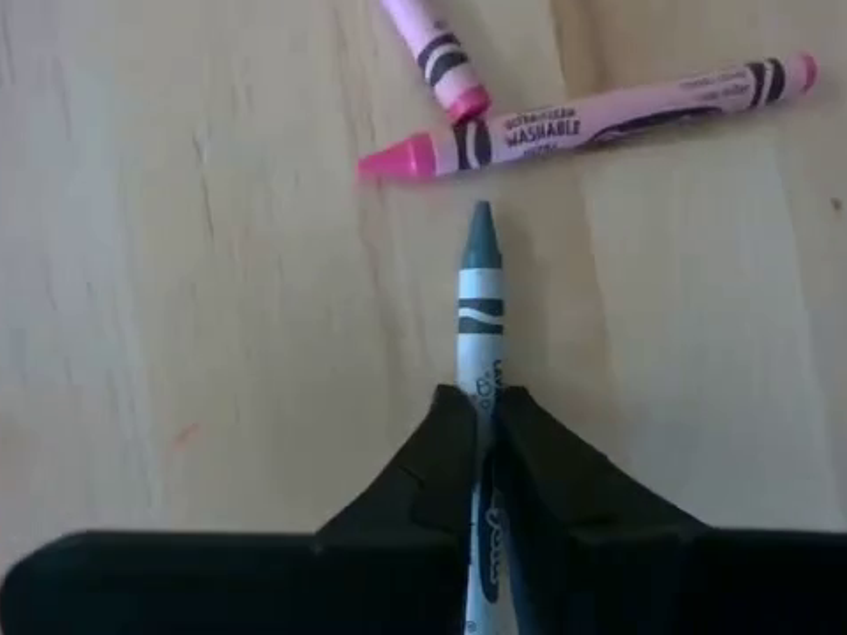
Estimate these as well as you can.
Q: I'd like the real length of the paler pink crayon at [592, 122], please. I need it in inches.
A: Approx. 3.1 inches.
